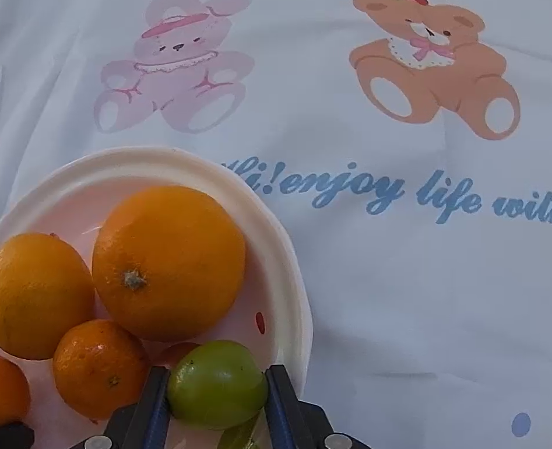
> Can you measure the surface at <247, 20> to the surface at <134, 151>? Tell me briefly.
5.2 inches or so.
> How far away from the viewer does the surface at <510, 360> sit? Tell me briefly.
Approximately 4.7 inches.
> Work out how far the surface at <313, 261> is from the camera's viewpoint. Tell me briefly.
That's 6.0 inches.
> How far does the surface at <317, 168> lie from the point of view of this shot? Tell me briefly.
Looks like 6.7 inches.
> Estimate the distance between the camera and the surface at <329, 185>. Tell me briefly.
Looks like 6.5 inches.
